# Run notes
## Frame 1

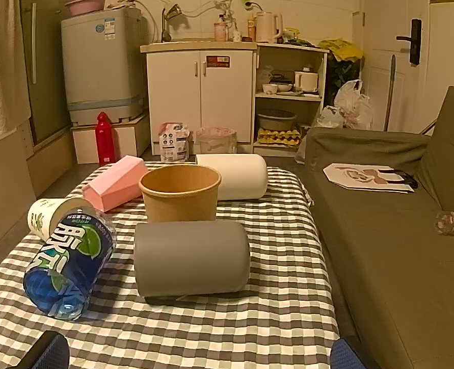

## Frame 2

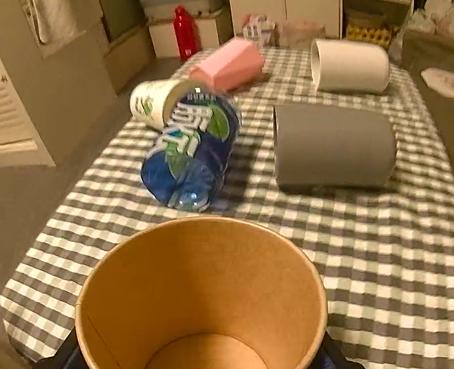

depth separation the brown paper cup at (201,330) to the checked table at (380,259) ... 0.05 m
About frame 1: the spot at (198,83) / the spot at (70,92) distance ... 0.87 m
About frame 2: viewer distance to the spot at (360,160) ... 0.23 m
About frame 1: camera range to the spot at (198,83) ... 2.01 m
